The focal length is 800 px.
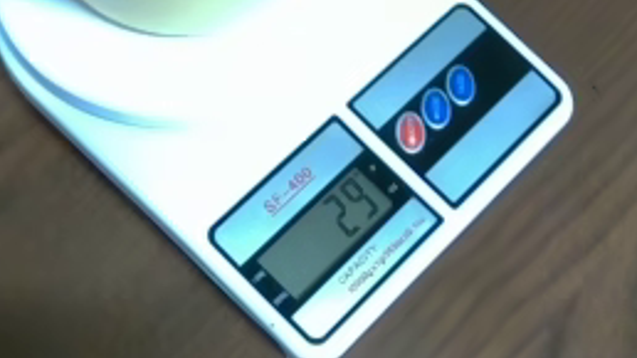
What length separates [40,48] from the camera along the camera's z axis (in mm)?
286

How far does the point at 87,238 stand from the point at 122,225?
1.4cm

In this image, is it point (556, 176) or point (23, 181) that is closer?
point (23, 181)

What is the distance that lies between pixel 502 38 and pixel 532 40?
31mm

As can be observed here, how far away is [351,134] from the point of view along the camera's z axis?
0.983ft

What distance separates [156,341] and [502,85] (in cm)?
16.2

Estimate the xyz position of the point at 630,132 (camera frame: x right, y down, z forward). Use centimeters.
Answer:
(12.3, -1.7, 33.8)

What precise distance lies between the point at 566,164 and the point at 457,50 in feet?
0.20

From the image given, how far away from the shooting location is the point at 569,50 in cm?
35.2

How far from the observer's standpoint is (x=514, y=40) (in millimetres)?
328

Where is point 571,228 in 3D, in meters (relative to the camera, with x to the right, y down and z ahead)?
(0.095, 0.020, 0.315)

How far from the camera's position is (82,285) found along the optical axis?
0.28 m

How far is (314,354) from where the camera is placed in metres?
0.27

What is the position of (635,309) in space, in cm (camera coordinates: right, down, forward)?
(11.5, 4.9, 30.3)

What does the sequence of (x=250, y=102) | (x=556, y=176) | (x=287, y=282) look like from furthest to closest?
(x=556, y=176), (x=250, y=102), (x=287, y=282)

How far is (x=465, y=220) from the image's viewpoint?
296 millimetres

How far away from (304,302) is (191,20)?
0.10 metres

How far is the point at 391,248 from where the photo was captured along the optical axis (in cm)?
28.6

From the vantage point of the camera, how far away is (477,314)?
295 mm

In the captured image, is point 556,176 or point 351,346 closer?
point 351,346

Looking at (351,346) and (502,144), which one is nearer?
(351,346)

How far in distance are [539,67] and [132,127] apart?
0.16 metres

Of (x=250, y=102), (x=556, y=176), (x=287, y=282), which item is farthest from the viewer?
(x=556, y=176)
